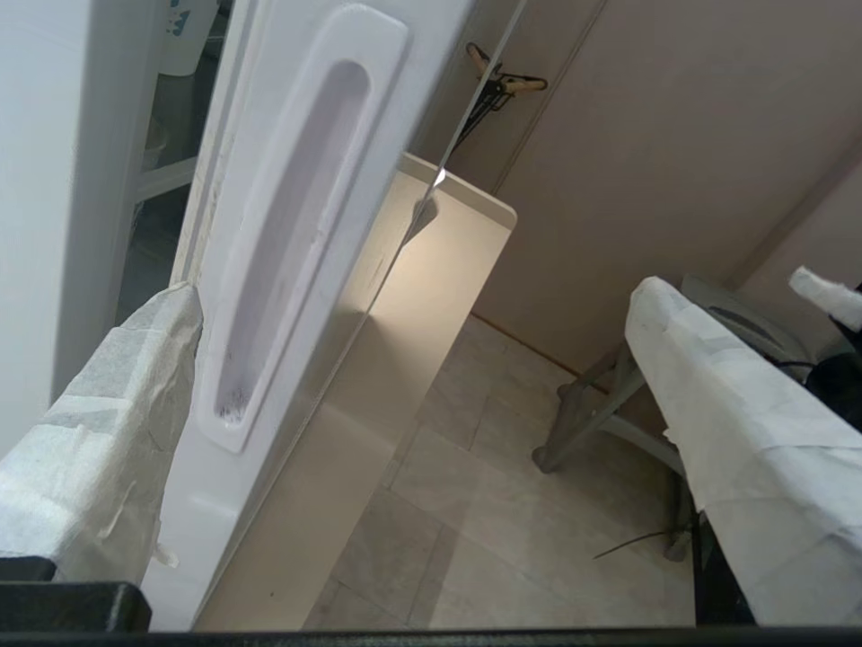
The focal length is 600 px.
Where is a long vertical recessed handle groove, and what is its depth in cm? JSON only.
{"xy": [349, 70], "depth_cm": 13.6}
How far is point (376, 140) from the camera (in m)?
0.14
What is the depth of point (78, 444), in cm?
8.7
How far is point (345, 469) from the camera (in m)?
0.46
